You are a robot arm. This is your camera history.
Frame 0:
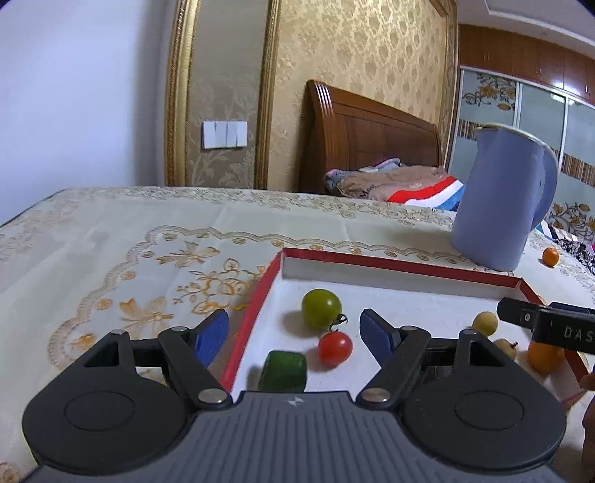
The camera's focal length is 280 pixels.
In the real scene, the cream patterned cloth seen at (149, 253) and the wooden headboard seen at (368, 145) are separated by 134 cm, point to point.
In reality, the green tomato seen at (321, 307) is 3 cm wide.
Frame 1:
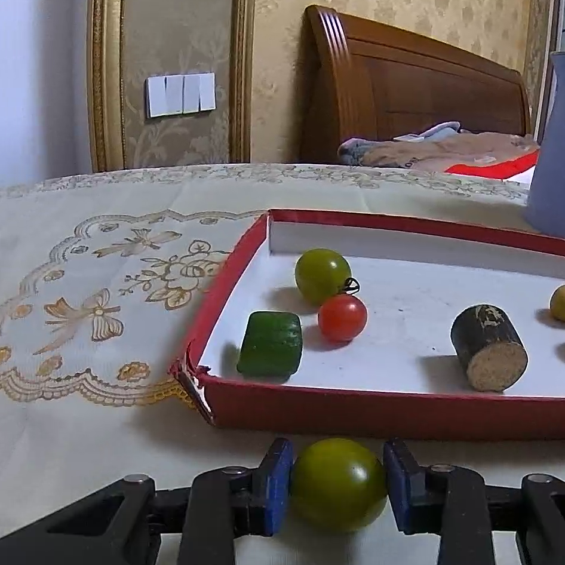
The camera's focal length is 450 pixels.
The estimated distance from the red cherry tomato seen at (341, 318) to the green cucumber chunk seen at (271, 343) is 5 cm.
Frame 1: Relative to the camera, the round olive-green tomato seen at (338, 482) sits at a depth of 13 cm.
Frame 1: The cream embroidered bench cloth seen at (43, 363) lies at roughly 21 cm from the camera.
